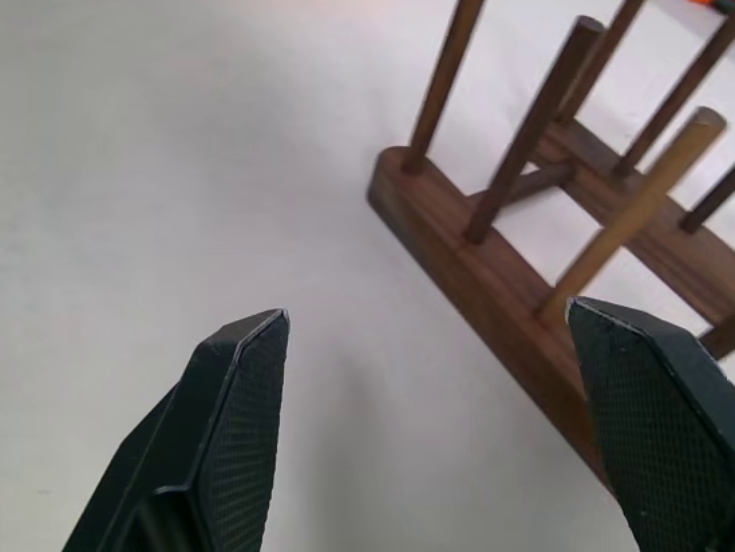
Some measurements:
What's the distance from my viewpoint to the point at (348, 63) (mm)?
270 mm
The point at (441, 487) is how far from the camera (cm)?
14.6 cm
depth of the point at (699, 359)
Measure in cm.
7.0 cm
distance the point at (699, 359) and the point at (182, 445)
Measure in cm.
6.8 cm
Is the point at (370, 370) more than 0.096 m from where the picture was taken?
yep
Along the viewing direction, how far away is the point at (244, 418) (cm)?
7.4 cm
